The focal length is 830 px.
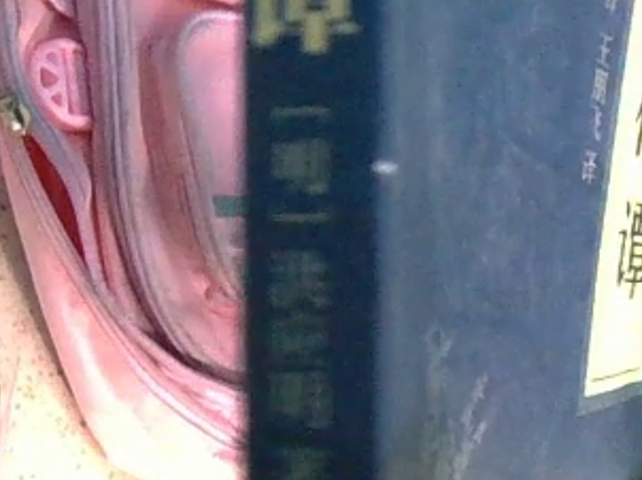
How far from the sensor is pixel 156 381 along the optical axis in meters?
0.33

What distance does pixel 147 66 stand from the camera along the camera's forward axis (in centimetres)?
35.1

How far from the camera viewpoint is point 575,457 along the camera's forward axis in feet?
0.40

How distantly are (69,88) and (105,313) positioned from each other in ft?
0.28

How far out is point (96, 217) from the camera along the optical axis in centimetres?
32.3

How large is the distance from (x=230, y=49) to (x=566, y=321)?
0.989 ft

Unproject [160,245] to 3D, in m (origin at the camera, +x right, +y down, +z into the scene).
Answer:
(-0.065, 0.003, 0.341)

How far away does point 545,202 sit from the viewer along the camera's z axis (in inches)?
3.95

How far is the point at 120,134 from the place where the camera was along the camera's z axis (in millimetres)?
328

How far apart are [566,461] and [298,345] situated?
8.0 centimetres

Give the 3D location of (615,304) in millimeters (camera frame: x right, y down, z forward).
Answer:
(46, 10, 126)

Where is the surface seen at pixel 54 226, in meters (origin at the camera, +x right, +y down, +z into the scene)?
(-0.095, -0.005, 0.302)

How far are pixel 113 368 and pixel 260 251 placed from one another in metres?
0.29

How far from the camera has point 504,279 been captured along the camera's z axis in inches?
3.77

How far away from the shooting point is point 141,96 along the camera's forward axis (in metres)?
0.35

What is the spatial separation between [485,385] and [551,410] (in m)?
0.02

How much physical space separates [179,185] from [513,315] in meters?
0.26

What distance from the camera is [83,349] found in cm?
32.6
